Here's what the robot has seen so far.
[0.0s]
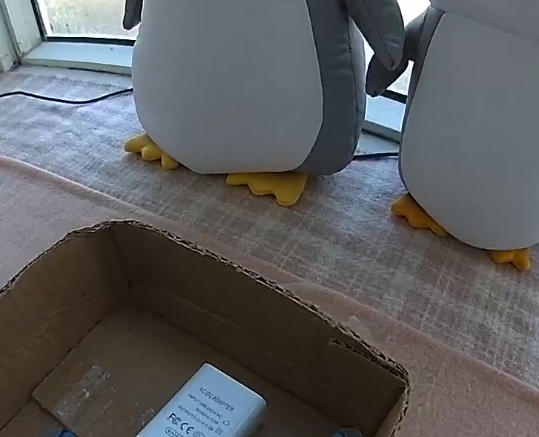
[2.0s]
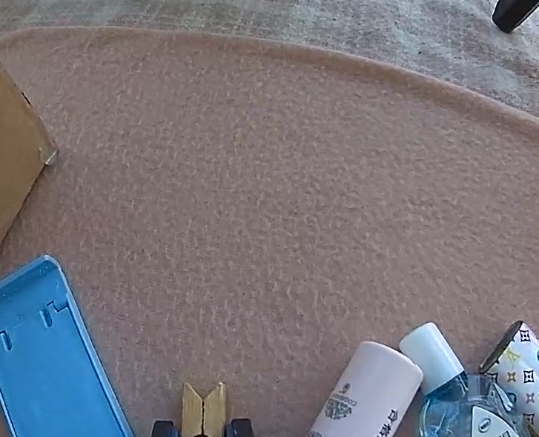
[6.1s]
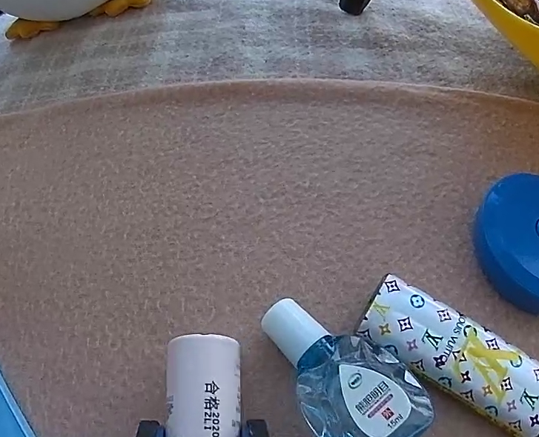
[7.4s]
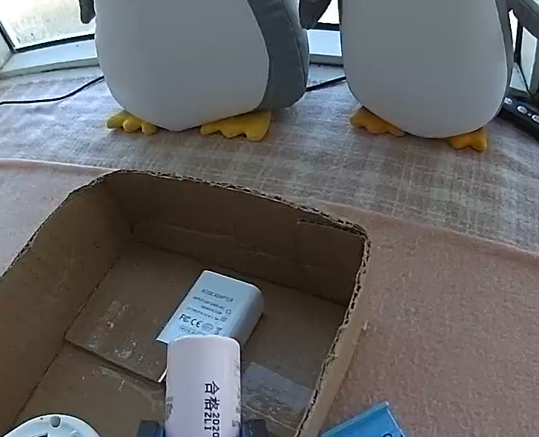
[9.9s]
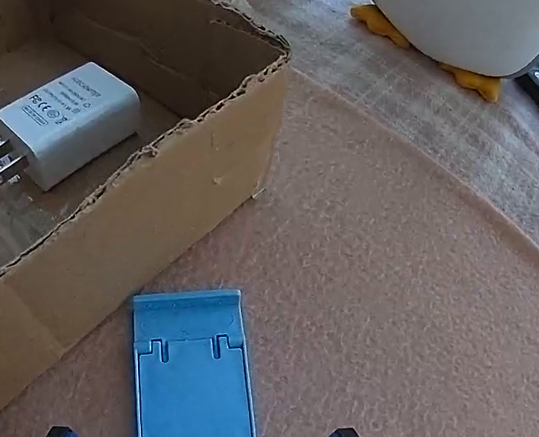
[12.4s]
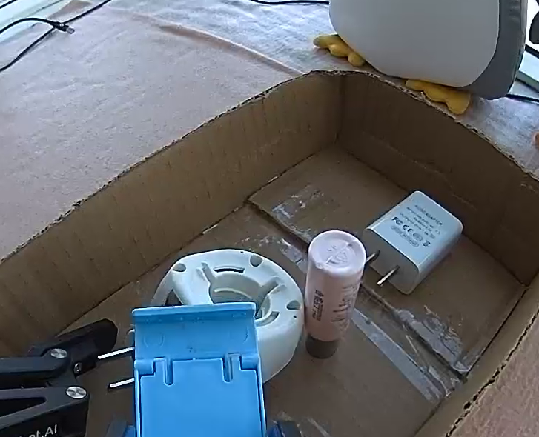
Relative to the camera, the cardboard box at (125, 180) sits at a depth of 20.4 cm.
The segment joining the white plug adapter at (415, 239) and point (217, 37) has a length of 29.8 cm.
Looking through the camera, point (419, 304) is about 22.3 cm away.
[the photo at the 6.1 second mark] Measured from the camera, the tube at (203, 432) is 10.1 cm away.
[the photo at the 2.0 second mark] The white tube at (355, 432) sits 10.1 cm from the camera.
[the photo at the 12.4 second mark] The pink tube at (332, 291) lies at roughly 16.0 cm from the camera.
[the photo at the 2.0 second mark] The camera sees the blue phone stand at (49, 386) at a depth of 12.0 cm.
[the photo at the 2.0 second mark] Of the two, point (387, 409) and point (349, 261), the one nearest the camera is point (387, 409).
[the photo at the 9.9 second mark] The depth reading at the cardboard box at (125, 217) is 10.5 cm.
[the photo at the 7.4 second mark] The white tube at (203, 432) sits 9.9 cm from the camera.
